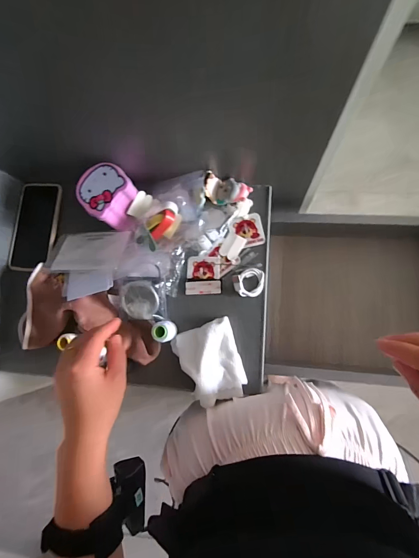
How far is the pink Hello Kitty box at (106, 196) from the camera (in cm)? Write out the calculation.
Edge pixels: (110, 162), (110, 227)
Physical size ≈ 10.7 cm
Size in the image = 227 - 162 = 65 px
Focal length ≈ 290 px
Depth = focal length × physical size / size in the image = 290 × 10.7 / 65 = 47.7 cm
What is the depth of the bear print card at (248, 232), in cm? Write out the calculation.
Edge pixels: (249, 213), (257, 245)
Physical size ≈ 5.7 cm
Size in the image = √((257 - 249)² + (245 - 213)²) = 33 px
Depth = focal length × physical size / size in the image = 290 × 5.7 / 33 = 50.1 cm
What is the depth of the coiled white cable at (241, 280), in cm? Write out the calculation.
Edge pixels: (232, 281), (265, 281)
Physical size ≈ 5.4 cm
Size in the image = 265 - 232 = 33 px
Depth = focal length × physical size / size in the image = 290 × 5.4 / 33 = 47.5 cm
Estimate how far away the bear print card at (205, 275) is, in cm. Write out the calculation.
Edge pixels: (203, 255), (203, 295)
Physical size ≈ 6.9 cm
Size in the image = 295 - 255 = 40 px
Depth = focal length × physical size / size in the image = 290 × 6.9 / 40 = 50.0 cm
